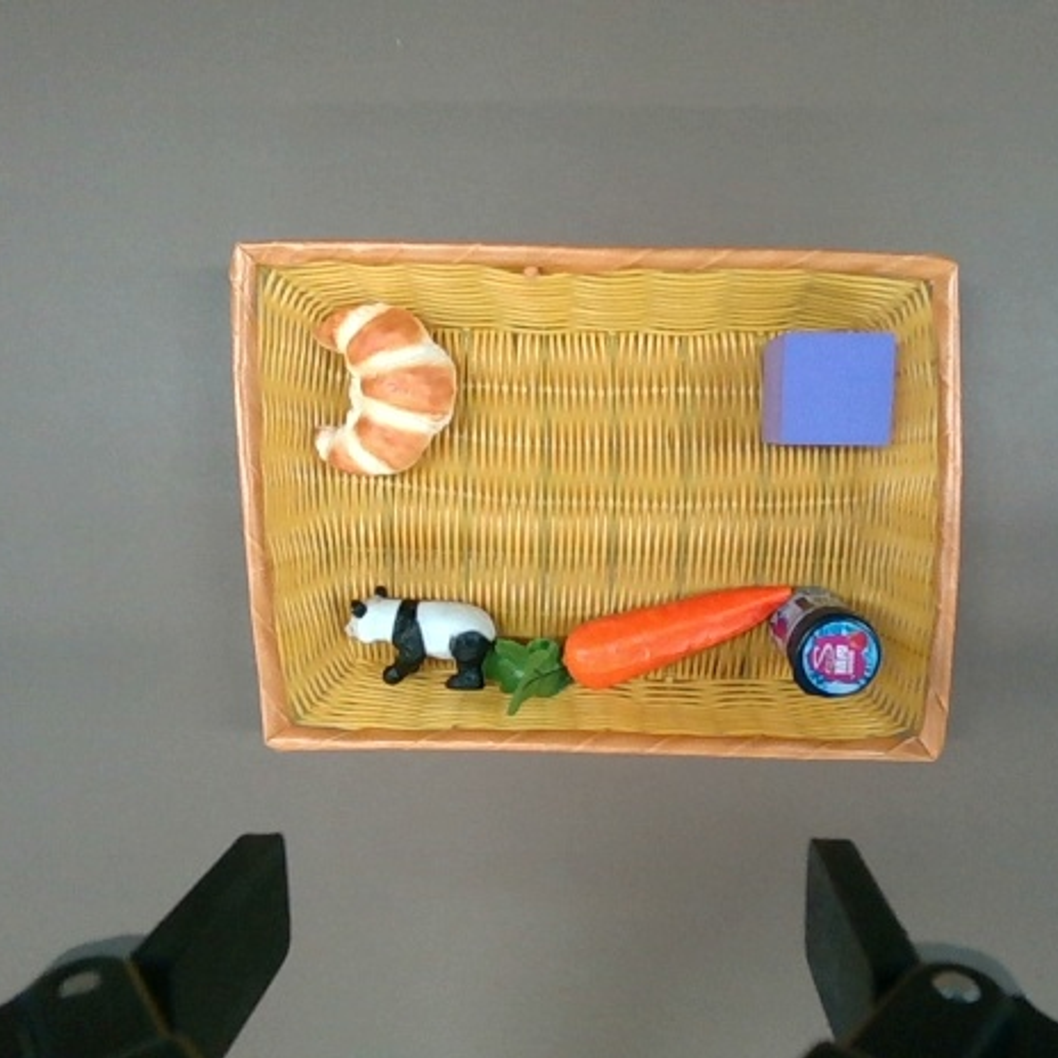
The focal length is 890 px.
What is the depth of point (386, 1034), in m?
0.60
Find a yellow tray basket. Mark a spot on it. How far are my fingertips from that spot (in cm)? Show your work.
Where the fingertips would meet: pixel (546, 891), depth ≈ 16.4 cm
Yellow tray basket: pixel (603, 477), depth ≈ 54.7 cm
Forward = object depth − fingertip depth = 54.7 − 16.4 = 38.3 cm
Right of the fingertips ≈ 1.1 cm
Down from the fingertips ≈ -11.1 cm
Straight-line distance = √(forward² + right² + down²) = √(38.3² + 1.1² + (-11.1)²) = 39.9 cm
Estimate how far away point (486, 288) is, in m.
0.50
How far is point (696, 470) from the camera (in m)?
0.55
